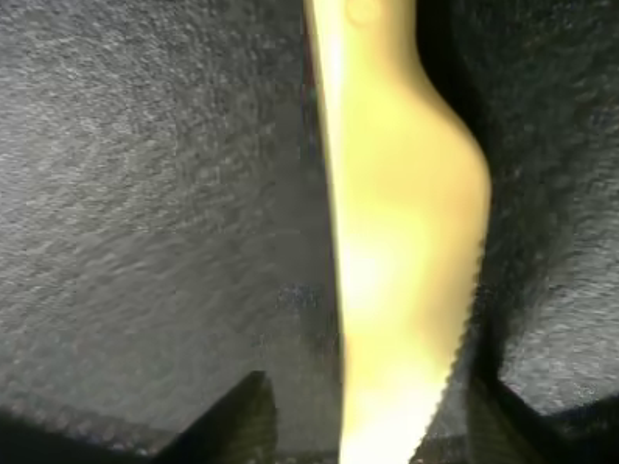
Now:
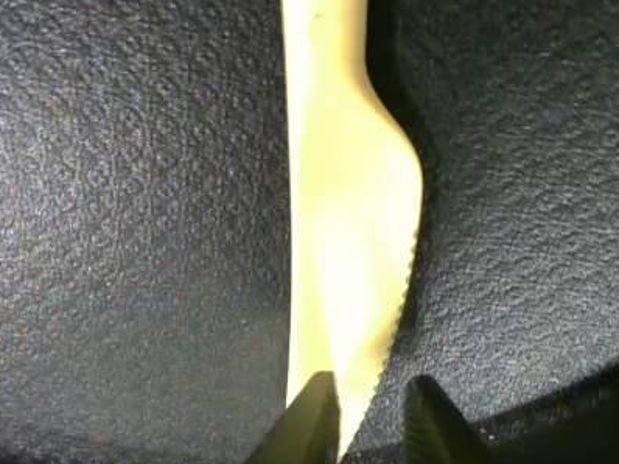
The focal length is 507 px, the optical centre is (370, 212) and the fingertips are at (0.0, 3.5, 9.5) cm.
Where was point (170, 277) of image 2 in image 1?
[179, 271]
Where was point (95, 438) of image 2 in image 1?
[130, 419]
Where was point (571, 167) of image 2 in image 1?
out of view
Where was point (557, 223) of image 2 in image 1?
[615, 213]
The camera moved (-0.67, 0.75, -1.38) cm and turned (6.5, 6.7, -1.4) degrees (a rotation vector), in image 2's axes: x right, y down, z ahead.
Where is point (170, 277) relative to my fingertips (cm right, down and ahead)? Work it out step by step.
Same point in image 1: (179, 271)
Lens distortion: small
With the camera's turn undone = (179, 271) rotated by (-6.5, -6.7, 1.4) degrees = (101, 329)
Disparity in x = 101 − 170 = -69 px
Pixels from centre = 101 − 370 = -269 px
Depth = (focal length × move right − pixels from centre × move ahead) ÷ disparity = (507 × (-0.67) − (-269) × (-1.38)) ÷ (-69) = (-339.69 − 371.22) ÷ (-69) = -710.91 ÷ (-69) = 10.3 cm
Right of the camera = (x − centre x) × depth ÷ focal length = (170 − 370) × 10.3 ÷ 507 = -4.1 cm
Down from the camera = (y − centre y) × depth ÷ focal length = (277 − 212) × 10.3 ÷ 507 = 1.3 cm
From the fingertips = (right, down, depth) − fingertips = (-4.1, 1.3, 10.3) − (0.0, 3.5, 9.5) = (-4.1, -2.2, 0.8) cm
Between the fingers? no
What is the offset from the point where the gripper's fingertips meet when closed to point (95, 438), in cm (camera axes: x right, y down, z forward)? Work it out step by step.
Same point in image 1: (130, 419)
Lens distortion: small
With the camera's turn undone = (130, 419) rotated by (-6.5, -6.7, 1.4) degrees = (29, 500)
Disparity in x = 29 − 95 = -66 px
Pixels from centre = 29 − 370 = -341 px
Depth = (focal length × move right − pixels from centre × move ahead) ÷ disparity = (507 × (-0.67) − (-341) × (-1.38)) ÷ (-66) = (-339.69 − 470.58) ÷ (-66) = -810.27 ÷ (-66) = 12.3 cm
Right of the camera = (x − centre x) × depth ÷ focal length = (95 − 370) × 12.3 ÷ 507 = -6.7 cm
Down from the camera = (y − centre y) × depth ÷ focal length = (438 − 212) × 12.3 ÷ 507 = 5.5 cm
From the fingertips = (right, down, depth) − fingertips = (-6.7, 5.5, 12.3) − (0.0, 3.5, 9.5) = (-6.7, 2.0, 2.8) cm
Between the fingers? no
